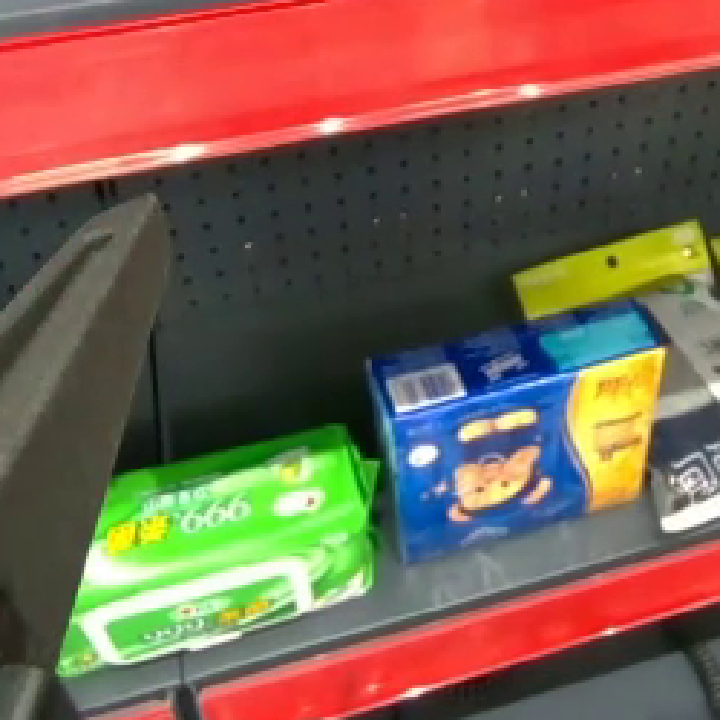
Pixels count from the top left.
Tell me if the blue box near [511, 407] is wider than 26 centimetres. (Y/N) N
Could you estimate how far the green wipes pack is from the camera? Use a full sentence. The green wipes pack lies at roughly 48.8 centimetres from the camera.
